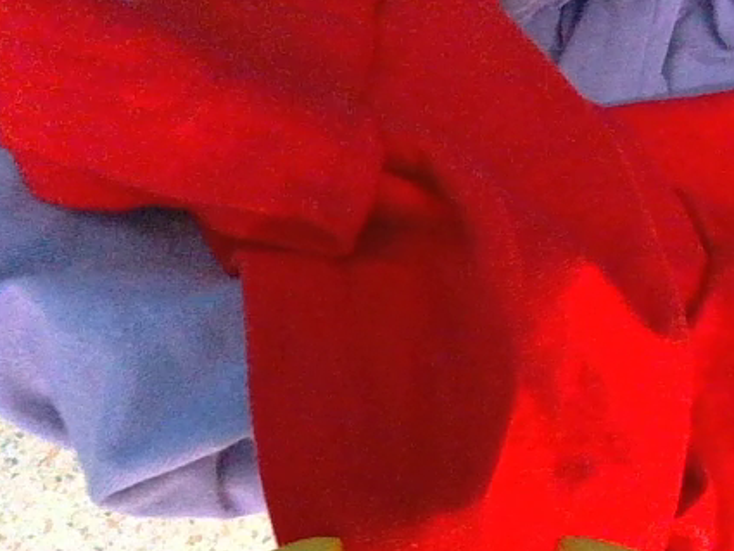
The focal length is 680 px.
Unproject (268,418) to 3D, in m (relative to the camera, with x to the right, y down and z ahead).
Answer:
(-0.014, 0.021, 0.100)

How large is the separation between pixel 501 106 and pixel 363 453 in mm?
92

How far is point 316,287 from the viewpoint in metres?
0.111

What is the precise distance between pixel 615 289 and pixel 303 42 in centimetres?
10.5

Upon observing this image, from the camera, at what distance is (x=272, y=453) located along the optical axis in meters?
0.099

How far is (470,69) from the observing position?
16.9 cm

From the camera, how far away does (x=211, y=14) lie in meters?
0.173

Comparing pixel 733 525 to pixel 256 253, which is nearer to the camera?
pixel 256 253

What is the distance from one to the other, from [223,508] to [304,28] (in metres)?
0.119

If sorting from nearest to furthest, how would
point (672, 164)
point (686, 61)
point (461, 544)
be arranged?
point (461, 544), point (672, 164), point (686, 61)

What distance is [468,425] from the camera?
0.314ft

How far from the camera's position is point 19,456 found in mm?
230

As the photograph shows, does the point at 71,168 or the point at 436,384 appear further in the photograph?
the point at 71,168

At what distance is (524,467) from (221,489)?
6.3 cm

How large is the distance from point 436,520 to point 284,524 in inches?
0.86

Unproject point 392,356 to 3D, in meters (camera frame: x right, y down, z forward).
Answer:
(0.004, 0.013, 0.105)

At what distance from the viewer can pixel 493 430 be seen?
93 mm

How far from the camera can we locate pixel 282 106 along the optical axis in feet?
0.364

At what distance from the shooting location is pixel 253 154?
10.9cm

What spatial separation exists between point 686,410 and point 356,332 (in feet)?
0.199

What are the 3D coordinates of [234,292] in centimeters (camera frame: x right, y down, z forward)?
(-2.2, 0.3, 11.8)

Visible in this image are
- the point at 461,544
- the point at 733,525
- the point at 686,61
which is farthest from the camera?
the point at 686,61

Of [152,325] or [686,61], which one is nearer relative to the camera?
[152,325]
